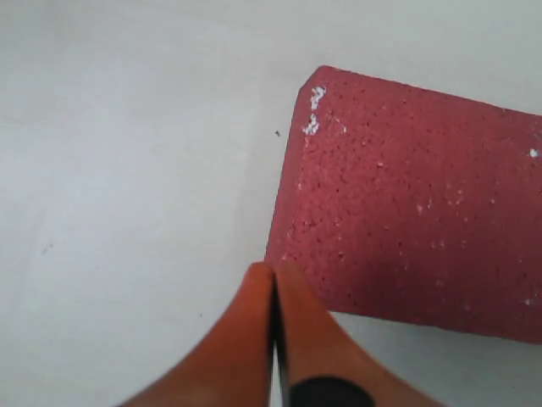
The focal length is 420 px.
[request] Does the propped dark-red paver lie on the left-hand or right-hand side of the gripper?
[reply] right
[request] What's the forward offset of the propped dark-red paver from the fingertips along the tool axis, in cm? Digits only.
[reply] 8.8
